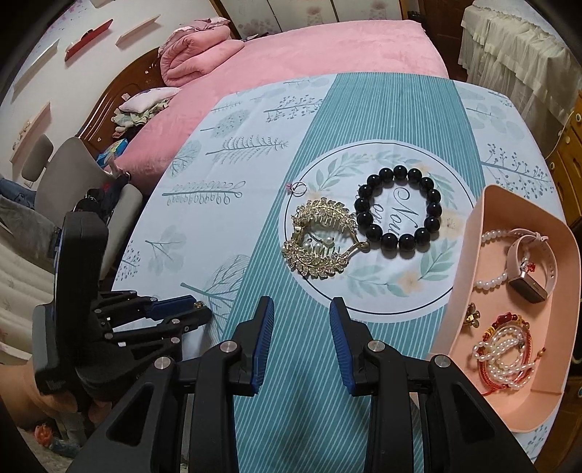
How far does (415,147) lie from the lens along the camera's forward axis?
22.1 cm

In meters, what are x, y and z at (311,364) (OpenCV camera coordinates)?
(0.009, 0.094, 0.168)

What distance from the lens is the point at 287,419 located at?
152mm

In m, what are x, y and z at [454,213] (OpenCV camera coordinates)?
(0.149, -0.036, 0.178)

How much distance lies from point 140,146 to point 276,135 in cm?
111.8

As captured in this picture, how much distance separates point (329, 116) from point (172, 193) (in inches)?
11.29

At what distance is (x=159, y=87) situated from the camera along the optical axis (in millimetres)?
1249

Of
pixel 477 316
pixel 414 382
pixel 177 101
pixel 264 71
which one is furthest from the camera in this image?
pixel 177 101

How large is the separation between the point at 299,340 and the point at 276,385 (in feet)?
0.155

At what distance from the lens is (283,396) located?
0.532 feet

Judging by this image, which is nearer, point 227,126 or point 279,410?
point 279,410

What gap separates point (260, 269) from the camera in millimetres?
218

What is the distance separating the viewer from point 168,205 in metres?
0.322

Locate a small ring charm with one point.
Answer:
(296, 188)

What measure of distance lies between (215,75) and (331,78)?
125.0 cm

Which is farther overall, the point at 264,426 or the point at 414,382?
the point at 264,426

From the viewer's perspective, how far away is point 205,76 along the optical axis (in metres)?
1.149

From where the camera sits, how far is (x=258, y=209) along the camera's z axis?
0.820 feet

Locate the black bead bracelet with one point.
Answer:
[398, 211]
